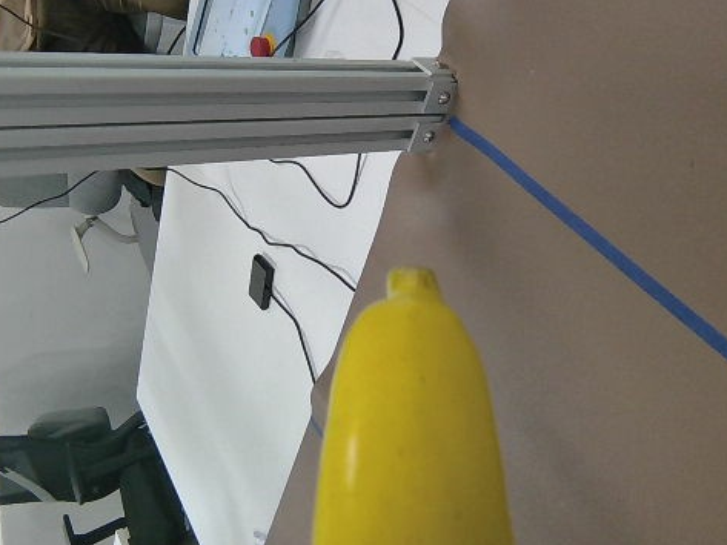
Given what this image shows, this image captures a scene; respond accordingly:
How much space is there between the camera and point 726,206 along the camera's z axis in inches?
15.06

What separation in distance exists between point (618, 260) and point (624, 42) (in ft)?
0.430

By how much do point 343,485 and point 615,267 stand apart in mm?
350

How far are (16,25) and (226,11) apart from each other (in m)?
0.625

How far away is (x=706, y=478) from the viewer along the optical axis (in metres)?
0.419

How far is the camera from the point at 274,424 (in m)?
1.120

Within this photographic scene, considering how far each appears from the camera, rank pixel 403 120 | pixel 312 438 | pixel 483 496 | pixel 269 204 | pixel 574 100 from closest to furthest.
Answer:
pixel 483 496, pixel 574 100, pixel 403 120, pixel 312 438, pixel 269 204

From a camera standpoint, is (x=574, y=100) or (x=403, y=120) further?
(x=403, y=120)

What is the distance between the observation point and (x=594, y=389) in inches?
18.63

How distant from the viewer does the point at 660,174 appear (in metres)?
0.410

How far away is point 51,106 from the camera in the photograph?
37.2 centimetres

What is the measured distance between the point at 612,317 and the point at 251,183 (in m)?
0.710

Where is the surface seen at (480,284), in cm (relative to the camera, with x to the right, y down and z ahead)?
(8.9, 0.9, 54.3)

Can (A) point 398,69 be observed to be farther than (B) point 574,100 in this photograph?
Yes

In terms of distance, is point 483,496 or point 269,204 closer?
point 483,496

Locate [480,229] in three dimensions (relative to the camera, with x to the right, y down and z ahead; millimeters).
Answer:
(88, -32, 534)

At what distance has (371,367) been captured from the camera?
149 mm

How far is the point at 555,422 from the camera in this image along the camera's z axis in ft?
1.658

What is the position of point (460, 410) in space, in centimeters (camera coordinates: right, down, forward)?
(1.9, 2.8, 14.3)

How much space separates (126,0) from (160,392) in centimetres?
81.0

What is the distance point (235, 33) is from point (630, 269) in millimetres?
711

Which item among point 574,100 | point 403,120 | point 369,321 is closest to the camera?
point 369,321

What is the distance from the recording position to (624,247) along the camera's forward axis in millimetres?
437
